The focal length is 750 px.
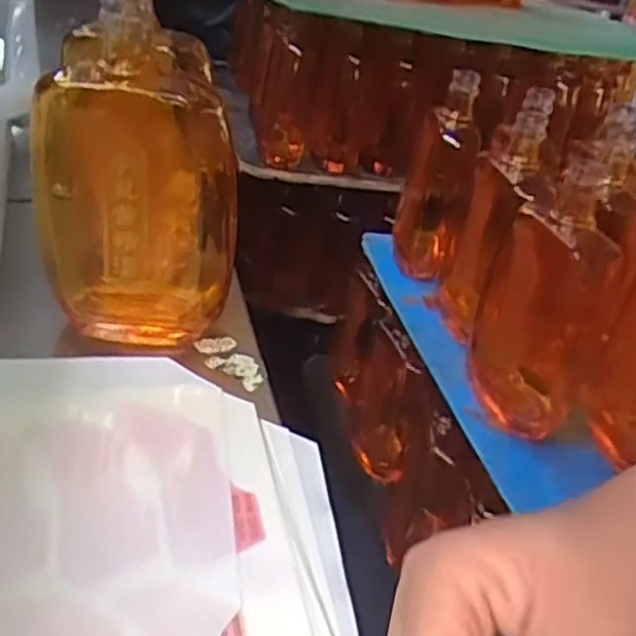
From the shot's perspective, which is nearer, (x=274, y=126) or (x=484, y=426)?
(x=484, y=426)

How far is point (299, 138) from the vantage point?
100.5 centimetres

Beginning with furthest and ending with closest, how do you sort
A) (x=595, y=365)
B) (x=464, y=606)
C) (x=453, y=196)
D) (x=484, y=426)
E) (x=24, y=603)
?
(x=453, y=196) > (x=595, y=365) > (x=484, y=426) > (x=24, y=603) > (x=464, y=606)

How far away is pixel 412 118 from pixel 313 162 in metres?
0.15

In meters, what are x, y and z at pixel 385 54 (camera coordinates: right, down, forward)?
(0.082, -0.322, 0.914)

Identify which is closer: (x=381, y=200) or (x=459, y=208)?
(x=459, y=208)

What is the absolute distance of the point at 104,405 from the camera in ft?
1.30

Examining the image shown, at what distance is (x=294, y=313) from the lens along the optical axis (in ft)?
3.74

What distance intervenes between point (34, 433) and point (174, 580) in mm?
117

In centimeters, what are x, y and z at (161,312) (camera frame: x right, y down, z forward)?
(-9.7, -0.4, 46.2)

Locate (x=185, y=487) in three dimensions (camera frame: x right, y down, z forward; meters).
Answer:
(-0.064, 0.081, 0.360)

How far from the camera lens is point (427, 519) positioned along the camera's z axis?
721mm

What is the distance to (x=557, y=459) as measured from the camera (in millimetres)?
532

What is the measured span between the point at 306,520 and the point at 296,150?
0.74 m

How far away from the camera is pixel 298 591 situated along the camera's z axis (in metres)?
0.31

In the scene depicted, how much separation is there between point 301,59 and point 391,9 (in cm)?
33.6

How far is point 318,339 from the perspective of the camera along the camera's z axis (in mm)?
1154

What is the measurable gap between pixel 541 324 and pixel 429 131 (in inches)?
8.44

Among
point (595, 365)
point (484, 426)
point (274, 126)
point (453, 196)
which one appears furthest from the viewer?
point (274, 126)

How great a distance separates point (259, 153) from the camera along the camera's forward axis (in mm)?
988

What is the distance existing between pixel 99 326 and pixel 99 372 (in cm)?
5.2

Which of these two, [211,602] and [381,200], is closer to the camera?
[211,602]

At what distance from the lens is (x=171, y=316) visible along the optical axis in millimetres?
464
